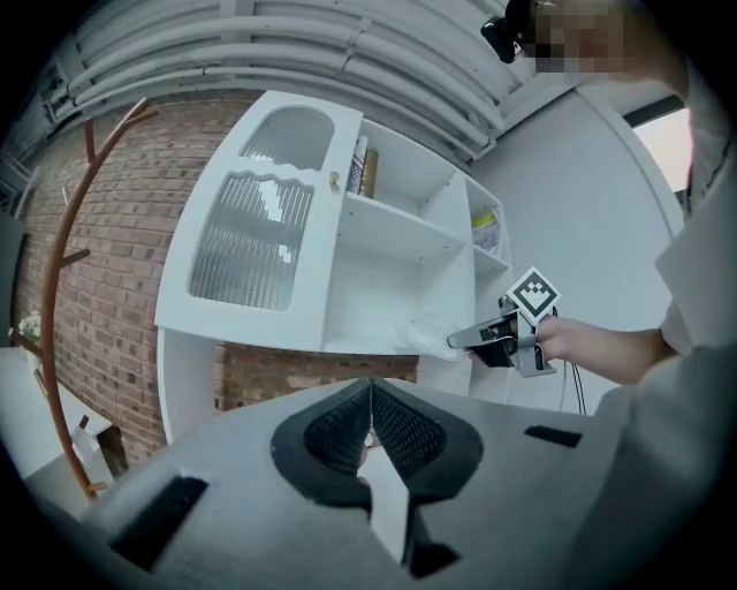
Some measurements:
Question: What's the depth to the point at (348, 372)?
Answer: 60.8 cm

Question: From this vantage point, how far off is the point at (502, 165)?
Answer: 91.8 cm

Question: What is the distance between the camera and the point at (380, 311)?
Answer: 60.2 cm

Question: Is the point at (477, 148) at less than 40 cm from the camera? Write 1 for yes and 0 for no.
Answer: 0

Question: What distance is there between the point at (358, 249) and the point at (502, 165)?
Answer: 134.4 cm

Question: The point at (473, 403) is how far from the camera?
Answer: 6.8 cm

